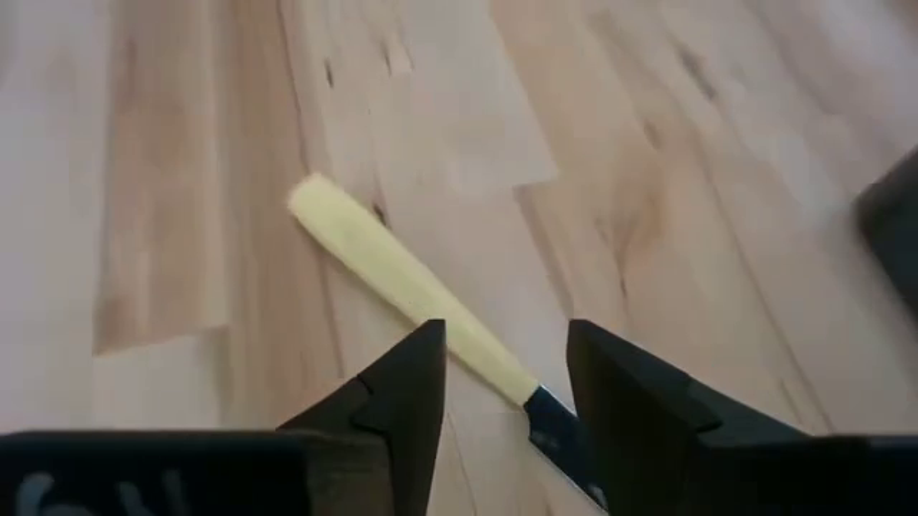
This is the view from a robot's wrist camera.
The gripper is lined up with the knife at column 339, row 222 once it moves 58 millimeters left and 7 millimeters up.
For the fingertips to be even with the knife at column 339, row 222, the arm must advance 70 millimeters.
